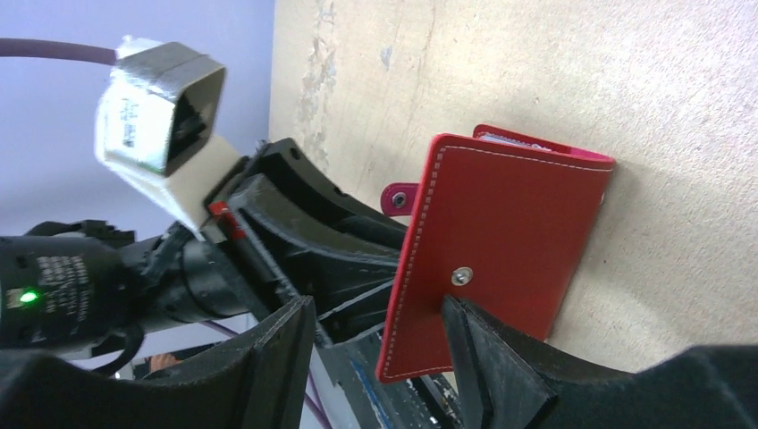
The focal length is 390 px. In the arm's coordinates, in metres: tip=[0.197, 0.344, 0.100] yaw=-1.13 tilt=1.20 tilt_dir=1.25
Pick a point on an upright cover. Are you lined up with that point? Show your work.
Upright cover: at (505, 238)
Where the gripper would land if lowered straight down: (534, 264)
Gap right in the picture ≈ 0.025 m (measured in the arm's xy plane; from this camera angle, the point appears left of the landing spot)
Gap up in the picture ≈ 0.020 m
Picture right, in the arm's axes = (cos(yaw), sin(yaw)) = (cos(-1.13), sin(-1.13)) = (0.427, -0.904)
Picture up, in the arm's axes = (-sin(yaw), cos(yaw)) = (0.904, 0.427)
Move = gap right × picture right + gap up × picture up = 0.025 × (0.427, -0.904) + 0.020 × (0.904, 0.427) = (0.029, -0.014) m
Goal = tip + move = (0.197, 0.344) + (0.029, -0.014) = (0.226, 0.330) m
Length of the move = √(0.029² + (-0.014)²) = 0.032 m
Lined up (within 0.02 m)? 0.032 ≥ 0.02, so no
